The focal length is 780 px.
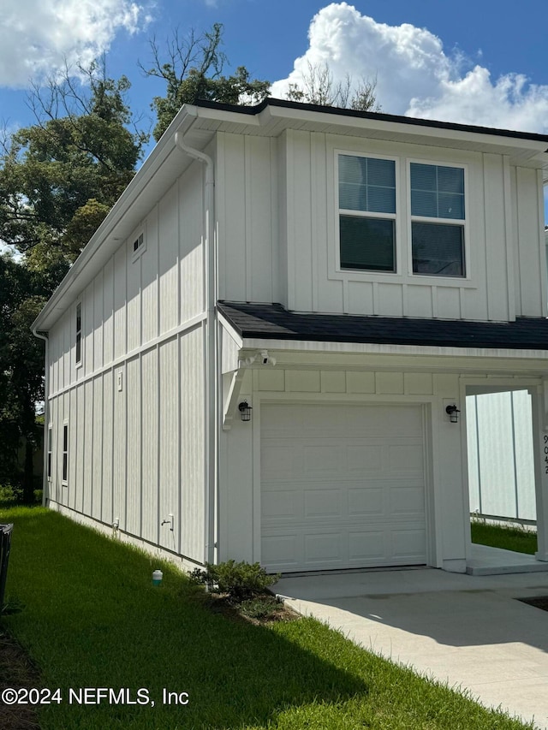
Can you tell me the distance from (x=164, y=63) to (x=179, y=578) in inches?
1035

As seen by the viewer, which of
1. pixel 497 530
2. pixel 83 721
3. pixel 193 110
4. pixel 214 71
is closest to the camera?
pixel 83 721

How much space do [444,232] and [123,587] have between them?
5.86 meters

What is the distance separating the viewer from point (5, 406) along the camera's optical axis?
24562mm

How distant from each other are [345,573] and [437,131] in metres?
5.53

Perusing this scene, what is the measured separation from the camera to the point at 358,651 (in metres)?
6.18

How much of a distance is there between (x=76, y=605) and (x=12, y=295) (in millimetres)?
19757

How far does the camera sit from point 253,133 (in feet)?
30.7

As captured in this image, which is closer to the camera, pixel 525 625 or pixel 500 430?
pixel 525 625

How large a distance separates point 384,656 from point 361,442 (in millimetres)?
4095

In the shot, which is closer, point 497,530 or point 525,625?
point 525,625

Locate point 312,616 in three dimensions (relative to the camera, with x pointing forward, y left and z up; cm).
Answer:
(731, -36, -236)

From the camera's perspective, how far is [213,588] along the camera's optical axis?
330 inches

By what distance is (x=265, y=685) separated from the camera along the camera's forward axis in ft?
17.6

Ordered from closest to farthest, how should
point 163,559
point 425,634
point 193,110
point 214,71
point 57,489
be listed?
point 425,634, point 193,110, point 163,559, point 57,489, point 214,71

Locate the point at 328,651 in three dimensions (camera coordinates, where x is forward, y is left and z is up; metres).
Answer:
(6.17, -0.43, -2.27)

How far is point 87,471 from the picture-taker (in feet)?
54.7

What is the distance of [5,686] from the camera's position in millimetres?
5492

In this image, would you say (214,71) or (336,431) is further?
(214,71)

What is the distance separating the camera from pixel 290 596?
8.23m

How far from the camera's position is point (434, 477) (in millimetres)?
9984

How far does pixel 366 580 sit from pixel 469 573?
146cm

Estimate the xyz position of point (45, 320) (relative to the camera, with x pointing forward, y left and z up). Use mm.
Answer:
(21875, 6412, 1251)
